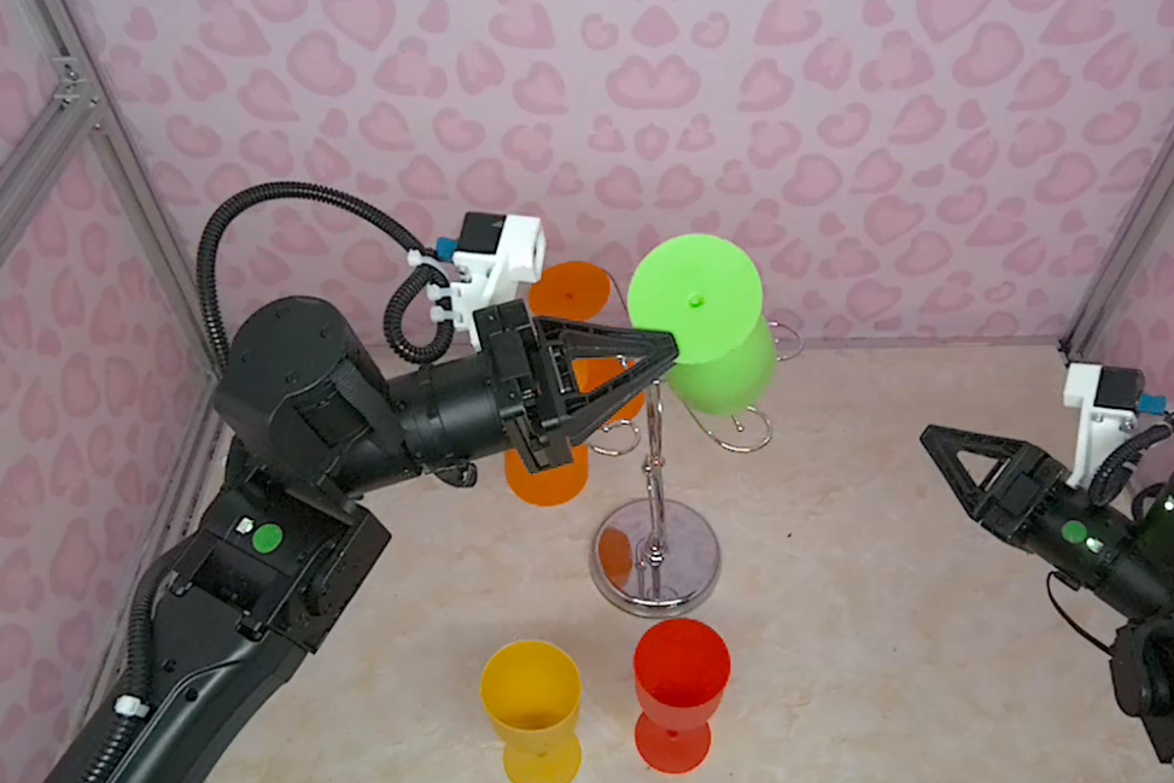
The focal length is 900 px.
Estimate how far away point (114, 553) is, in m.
1.03
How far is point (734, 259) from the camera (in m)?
0.50
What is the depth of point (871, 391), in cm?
118.6
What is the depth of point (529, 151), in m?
1.04
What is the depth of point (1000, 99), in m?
1.00
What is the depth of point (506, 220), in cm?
52.3
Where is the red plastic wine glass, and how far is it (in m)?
(682, 667), 0.771 m
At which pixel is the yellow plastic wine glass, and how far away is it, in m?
(532, 689), 0.808 m
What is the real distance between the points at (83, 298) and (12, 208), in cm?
18.8
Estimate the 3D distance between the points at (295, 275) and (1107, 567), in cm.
97.2
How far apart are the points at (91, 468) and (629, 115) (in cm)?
71.3
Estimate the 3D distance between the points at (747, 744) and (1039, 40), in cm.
78.6
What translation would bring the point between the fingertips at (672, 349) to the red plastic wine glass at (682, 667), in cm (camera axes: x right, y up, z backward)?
2.9, -25.0, -26.7
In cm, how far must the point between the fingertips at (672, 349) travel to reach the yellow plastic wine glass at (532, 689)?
42.4
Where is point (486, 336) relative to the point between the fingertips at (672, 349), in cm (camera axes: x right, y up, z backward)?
-9.8, 0.3, 4.4
